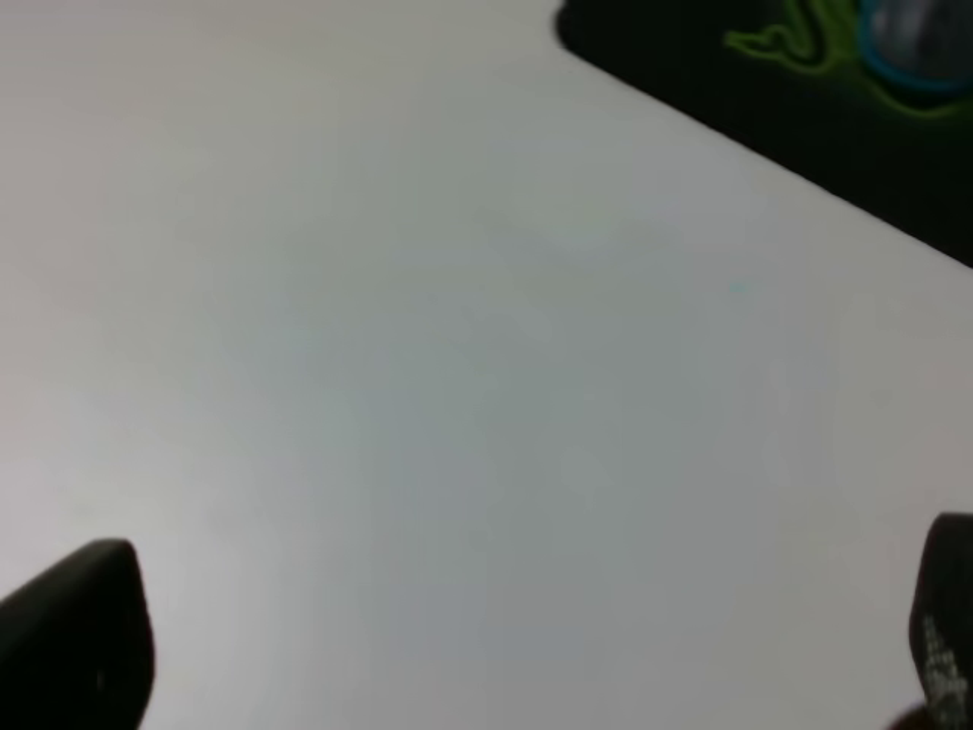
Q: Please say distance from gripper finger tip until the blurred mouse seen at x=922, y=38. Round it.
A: 40 cm
